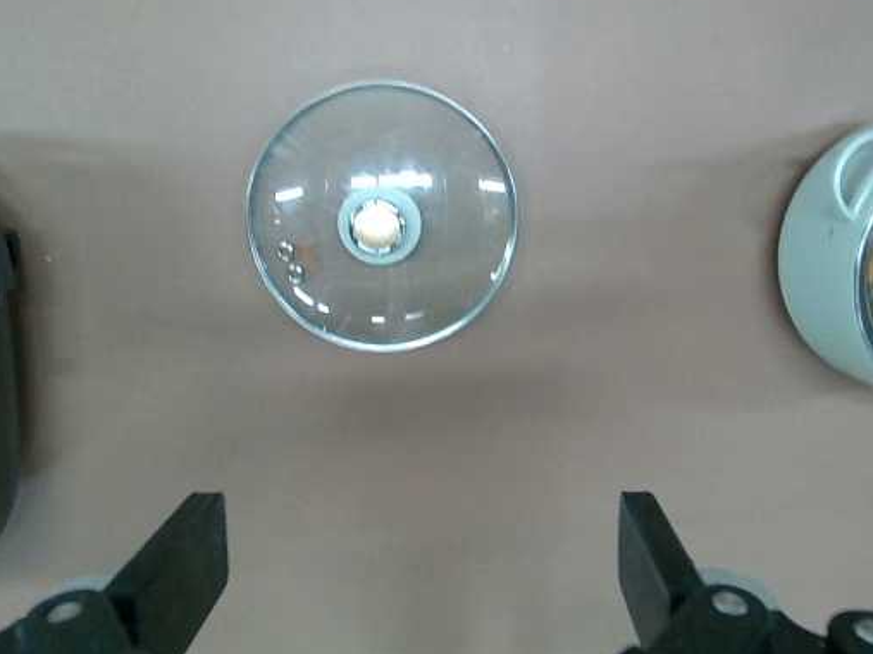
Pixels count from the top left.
the lid at (x=379, y=238) depth along approach from the fingertips: 38.0 centimeters
lateral correction for the lid at (x=379, y=238): Left
fingers-to-lid at (x=379, y=238) vertical offset, tool frame: Up: 4.3 centimeters
